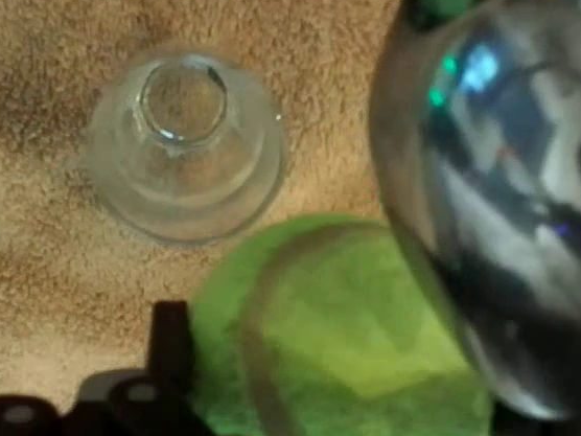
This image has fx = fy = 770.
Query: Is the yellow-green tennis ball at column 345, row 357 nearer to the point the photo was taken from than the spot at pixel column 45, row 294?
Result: yes
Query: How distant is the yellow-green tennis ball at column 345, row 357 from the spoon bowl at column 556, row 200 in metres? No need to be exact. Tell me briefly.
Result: Approximately 0.05 meters.
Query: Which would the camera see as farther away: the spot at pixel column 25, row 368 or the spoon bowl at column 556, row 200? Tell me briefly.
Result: I think the spot at pixel column 25, row 368.
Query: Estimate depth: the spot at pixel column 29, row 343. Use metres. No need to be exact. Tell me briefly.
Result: Its depth is about 0.27 meters.
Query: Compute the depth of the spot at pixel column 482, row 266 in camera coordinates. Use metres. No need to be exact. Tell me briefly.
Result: Close to 0.10 meters.
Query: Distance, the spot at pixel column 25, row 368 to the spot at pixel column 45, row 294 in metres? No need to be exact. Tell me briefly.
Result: Around 0.03 meters.
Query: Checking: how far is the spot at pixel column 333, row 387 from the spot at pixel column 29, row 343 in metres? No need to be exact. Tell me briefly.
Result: 0.17 meters
